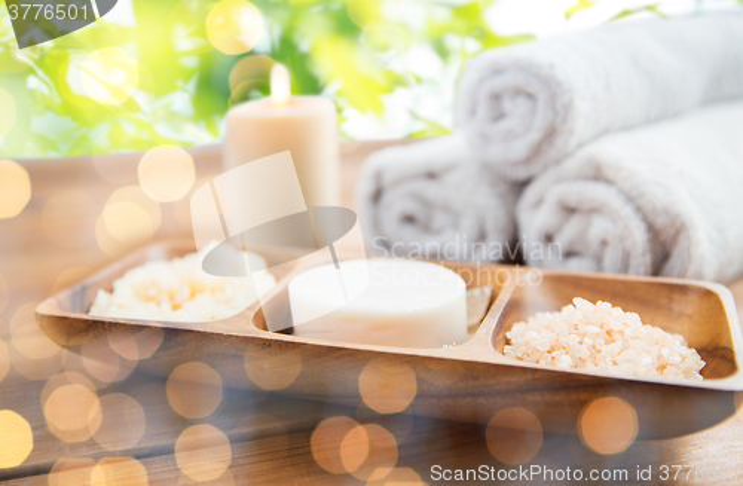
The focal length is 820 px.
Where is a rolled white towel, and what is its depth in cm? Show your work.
Location: (436, 204)
Edge pixels: (357, 186), (514, 222)
Span in the image = sqrt((514 - 357)^2 + (222 - 186)^2) = 161 px
Real span: about 10.0 cm
Distance from the camera = focal length * real span / span in the image = 820 * 10.0 / 161 = 50.9 cm
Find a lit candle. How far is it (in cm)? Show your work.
Location: (290, 135)
Edge pixels: (244, 103), (339, 180)
Span in the image = sqrt((339 - 244)^2 + (180 - 103)^2) = 122 px
Real span: about 7.3 cm
Distance from the camera = focal length * real span / span in the image = 820 * 7.3 / 122 = 49.1 cm
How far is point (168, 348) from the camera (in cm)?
37.6
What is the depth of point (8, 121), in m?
0.609
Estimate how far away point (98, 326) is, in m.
0.380
